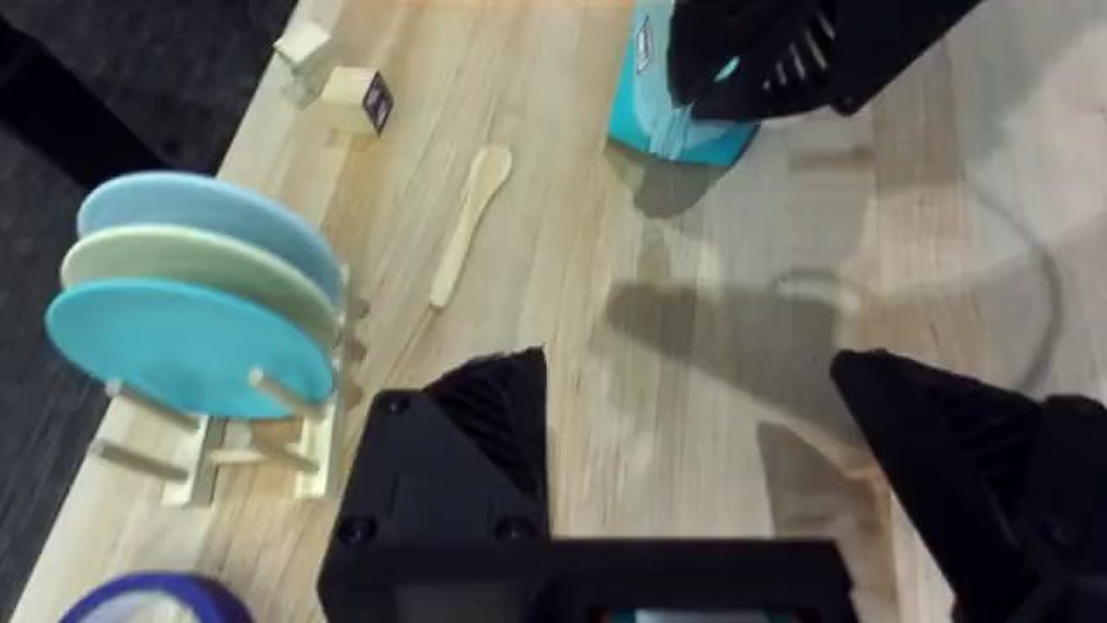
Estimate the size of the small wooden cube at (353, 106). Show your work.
Real span: about 4.4 cm
Edges: (340, 129), (375, 71)
Span in the image = sqrt((375 - 340)^2 + (129 - 71)^2) = 68 px
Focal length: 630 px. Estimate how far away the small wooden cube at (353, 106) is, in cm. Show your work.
Depth = focal length * real span / span in the image = 630 * 4.4 / 68 = 40.8 cm
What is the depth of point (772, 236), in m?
0.342
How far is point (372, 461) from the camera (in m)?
0.124
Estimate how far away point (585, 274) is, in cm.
34.7
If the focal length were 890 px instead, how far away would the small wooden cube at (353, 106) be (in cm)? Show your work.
Depth = focal length * real span / span in the image = 890 * 4.4 / 68 = 57.6 cm
